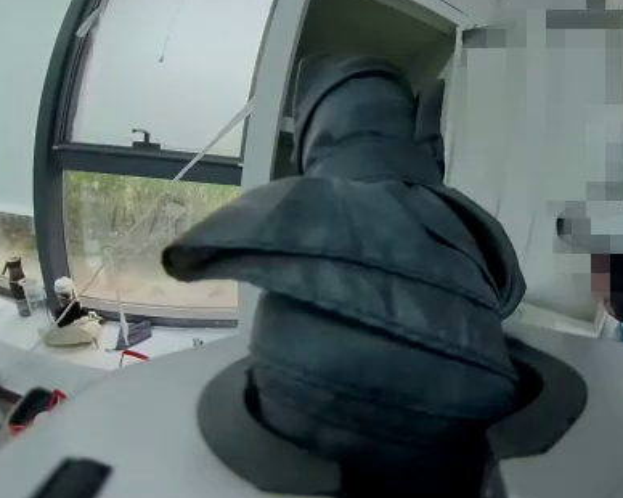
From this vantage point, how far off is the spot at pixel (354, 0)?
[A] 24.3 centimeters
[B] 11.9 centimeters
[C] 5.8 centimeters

A

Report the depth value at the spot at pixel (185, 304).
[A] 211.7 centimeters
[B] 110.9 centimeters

B

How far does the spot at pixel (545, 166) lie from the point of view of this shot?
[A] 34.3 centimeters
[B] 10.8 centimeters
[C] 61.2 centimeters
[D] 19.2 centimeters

D

